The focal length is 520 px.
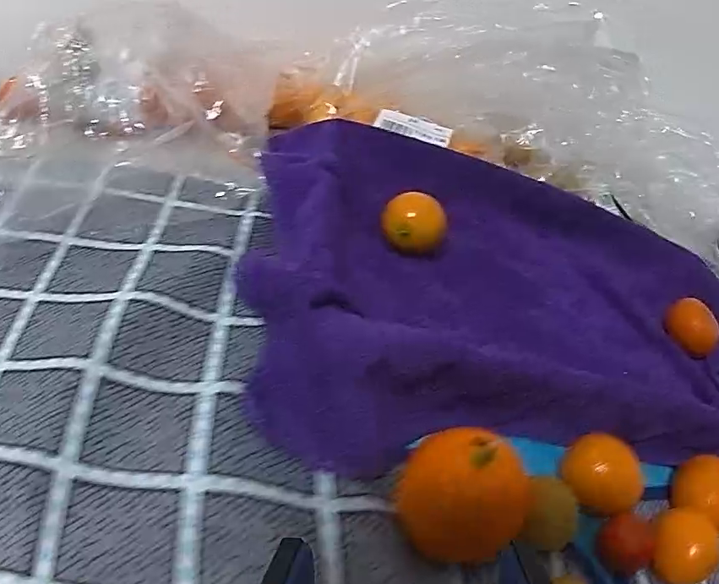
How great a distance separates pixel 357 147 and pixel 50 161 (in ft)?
0.60

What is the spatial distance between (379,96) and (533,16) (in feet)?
0.55

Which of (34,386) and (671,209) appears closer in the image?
(34,386)

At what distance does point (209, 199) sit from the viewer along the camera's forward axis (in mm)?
269

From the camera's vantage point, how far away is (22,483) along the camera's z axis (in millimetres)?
125

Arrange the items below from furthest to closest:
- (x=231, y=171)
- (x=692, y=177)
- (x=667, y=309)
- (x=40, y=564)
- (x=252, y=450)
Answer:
(x=692, y=177), (x=667, y=309), (x=231, y=171), (x=252, y=450), (x=40, y=564)

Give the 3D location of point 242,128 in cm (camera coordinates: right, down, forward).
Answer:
(-7.0, -10.1, 30.0)

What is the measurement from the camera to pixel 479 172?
13.64 inches

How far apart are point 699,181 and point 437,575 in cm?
49.7

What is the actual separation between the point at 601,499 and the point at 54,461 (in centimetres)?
19.0

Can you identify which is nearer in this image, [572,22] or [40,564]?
[40,564]

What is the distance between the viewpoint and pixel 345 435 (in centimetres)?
15.8

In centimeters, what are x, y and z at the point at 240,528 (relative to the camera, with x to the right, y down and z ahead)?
(-3.6, 6.6, 13.5)

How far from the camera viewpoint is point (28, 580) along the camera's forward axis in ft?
0.34

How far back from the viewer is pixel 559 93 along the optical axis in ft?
1.43

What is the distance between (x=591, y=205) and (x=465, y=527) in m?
0.30

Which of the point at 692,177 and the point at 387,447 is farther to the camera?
the point at 692,177

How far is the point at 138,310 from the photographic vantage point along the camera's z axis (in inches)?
7.58

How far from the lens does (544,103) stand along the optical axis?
43.6 centimetres

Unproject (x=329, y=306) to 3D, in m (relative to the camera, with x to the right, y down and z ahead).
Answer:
(-0.009, 0.005, 0.168)

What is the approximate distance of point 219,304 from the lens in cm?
21.0

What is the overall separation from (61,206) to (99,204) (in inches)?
0.80

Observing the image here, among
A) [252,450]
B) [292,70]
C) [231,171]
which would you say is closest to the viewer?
[252,450]
